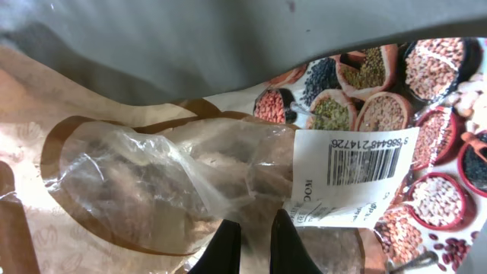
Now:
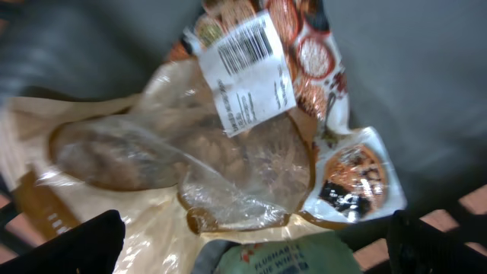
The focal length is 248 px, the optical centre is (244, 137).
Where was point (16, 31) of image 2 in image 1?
out of view
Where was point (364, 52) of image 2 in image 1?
out of view
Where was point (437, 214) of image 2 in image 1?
out of view
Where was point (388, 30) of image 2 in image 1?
out of view
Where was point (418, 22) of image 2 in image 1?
out of view
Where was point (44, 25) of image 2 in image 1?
out of view
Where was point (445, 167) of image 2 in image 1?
out of view
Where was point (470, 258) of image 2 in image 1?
on the gripper
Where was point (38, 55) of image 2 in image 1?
out of view
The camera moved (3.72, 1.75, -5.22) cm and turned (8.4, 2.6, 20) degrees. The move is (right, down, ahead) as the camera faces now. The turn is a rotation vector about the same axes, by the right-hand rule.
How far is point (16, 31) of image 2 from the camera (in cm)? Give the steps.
Same point in image 1: out of view, so can't triangulate
Estimated depth ≈ 12.9 cm
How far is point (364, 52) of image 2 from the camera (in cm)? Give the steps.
Same point in image 1: out of view, so can't triangulate
Estimated depth ≈ 13.3 cm
